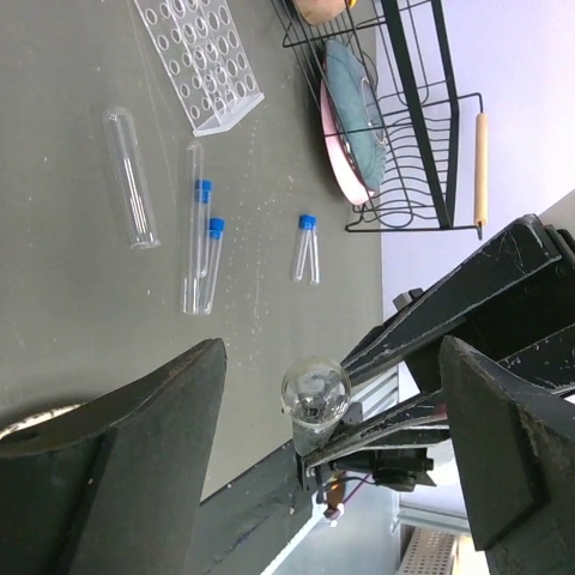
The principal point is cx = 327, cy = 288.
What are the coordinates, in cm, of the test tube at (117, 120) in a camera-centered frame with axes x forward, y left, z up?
(33.4, 15.1, 12.1)
